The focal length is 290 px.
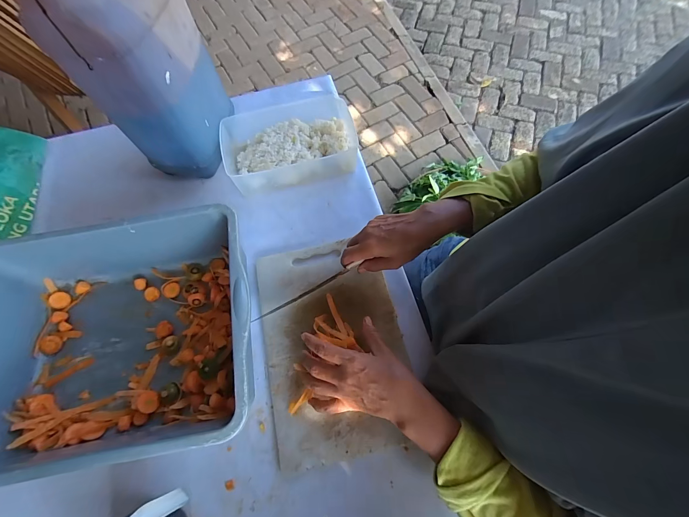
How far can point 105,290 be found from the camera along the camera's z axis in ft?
1.501

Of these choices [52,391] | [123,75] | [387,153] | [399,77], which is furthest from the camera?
[399,77]

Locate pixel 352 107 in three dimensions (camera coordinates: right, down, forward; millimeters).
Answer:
(45, -823, 1591)

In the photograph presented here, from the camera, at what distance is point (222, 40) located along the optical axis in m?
1.908

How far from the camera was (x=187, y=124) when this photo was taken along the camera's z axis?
431 mm

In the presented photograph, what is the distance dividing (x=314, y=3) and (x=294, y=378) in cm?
245.9

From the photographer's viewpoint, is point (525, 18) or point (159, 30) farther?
point (525, 18)

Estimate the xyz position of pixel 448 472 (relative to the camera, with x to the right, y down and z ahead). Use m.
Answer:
(0.100, 0.206, 0.281)

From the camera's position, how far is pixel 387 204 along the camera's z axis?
1388 millimetres

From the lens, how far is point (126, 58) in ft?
1.077

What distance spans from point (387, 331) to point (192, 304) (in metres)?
0.288

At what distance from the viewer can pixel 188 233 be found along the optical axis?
40.6 centimetres

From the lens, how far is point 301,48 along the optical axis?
1817mm

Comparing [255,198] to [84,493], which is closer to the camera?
[84,493]

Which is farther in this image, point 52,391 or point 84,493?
point 52,391

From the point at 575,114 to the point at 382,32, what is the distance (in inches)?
47.17

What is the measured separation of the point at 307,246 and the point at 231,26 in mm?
2250

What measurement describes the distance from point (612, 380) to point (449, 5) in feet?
8.257

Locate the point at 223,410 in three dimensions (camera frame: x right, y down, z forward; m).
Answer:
(-0.146, 0.182, 0.350)

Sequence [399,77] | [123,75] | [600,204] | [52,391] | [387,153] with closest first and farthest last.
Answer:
[600,204] < [123,75] < [52,391] < [387,153] < [399,77]

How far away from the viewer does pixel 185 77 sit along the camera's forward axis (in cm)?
40.6

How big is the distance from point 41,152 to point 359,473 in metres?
1.000

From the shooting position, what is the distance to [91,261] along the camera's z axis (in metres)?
0.423
